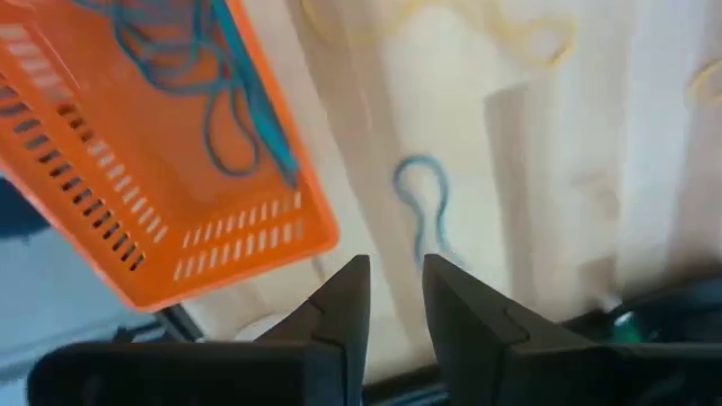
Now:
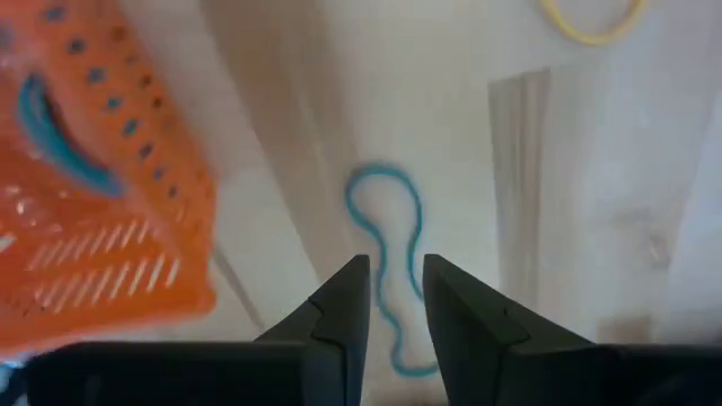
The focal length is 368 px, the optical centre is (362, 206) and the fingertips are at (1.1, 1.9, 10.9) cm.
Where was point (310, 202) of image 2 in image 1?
[370, 187]
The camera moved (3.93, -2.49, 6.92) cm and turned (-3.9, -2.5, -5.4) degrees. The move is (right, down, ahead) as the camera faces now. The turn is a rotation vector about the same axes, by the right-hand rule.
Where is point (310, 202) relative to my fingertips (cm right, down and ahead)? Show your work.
In image 1: (370, 187)
Lens distortion: small
Corrected for the turn = (370, 187) rotated by (3.9, 2.5, 5.4) degrees = (389, 163)
Shift in x = 389 - 310 = 79 px
Pixels from centre = 389 - 362 = 27 px
Depth = (focal length · move right - pixels from centre · move ahead) / shift = (368 · 3.93 - 27 · 6.92) / 79 = (1446.24 - 186.84) / 79 = 1259.4 / 79 = 15.9 cm
Right of the camera = (x - centre x) · depth / focal length = (310 - 362) · 15.9 / 368 = -2.2 cm
Down from the camera = (y - centre y) · depth / focal length = (202 - 206) · 15.9 / 368 = -0.2 cm
From the fingertips = (right, down, depth) - fingertips = (-2.2, -0.2, 15.9) - (1.1, 1.9, 10.9) = (-3.3, -2.1, 5.0) cm
Between the fingers? no
